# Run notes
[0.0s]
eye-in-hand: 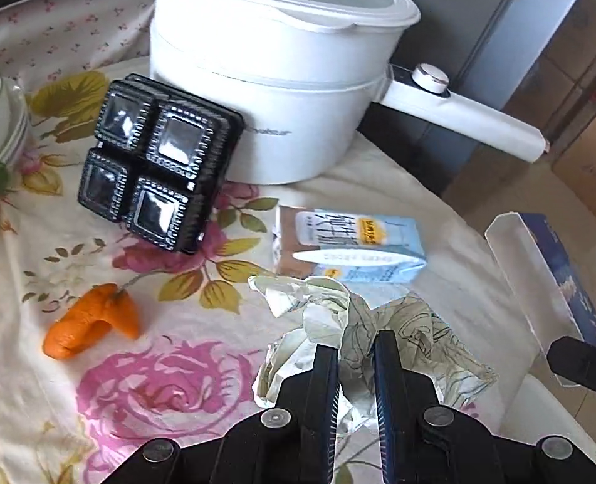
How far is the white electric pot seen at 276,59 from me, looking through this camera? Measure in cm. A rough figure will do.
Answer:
about 24cm
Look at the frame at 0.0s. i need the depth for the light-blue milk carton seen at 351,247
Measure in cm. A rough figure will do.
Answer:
about 29cm
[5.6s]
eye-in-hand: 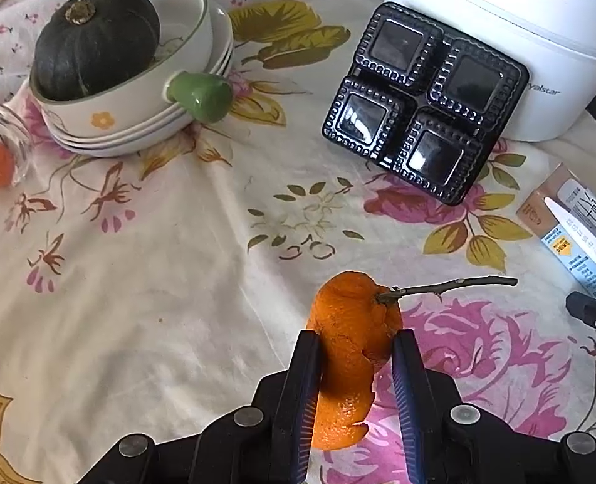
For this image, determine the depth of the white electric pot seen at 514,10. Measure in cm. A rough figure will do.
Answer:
about 18cm
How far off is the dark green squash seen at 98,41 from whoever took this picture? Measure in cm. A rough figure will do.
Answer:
about 20cm
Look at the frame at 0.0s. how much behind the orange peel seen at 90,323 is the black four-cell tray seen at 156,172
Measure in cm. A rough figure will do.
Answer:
about 4cm
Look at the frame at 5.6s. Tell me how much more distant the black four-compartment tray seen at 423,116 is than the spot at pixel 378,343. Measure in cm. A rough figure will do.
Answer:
about 10cm
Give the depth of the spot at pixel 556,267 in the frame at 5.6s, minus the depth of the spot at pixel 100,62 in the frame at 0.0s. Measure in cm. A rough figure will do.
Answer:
-18cm
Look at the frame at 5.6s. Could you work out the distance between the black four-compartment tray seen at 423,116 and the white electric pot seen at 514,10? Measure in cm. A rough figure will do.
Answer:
about 10cm
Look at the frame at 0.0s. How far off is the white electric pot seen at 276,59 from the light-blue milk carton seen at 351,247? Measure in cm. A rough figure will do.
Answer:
about 15cm
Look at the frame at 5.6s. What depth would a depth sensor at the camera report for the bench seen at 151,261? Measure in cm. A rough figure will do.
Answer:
about 24cm
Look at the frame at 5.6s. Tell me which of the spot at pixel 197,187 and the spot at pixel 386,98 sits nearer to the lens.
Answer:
the spot at pixel 386,98
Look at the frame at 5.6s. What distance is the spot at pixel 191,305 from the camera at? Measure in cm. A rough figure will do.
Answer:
about 23cm
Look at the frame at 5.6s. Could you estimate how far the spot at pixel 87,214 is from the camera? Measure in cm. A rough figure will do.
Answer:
about 25cm
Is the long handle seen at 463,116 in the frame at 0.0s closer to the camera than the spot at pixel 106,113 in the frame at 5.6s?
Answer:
no
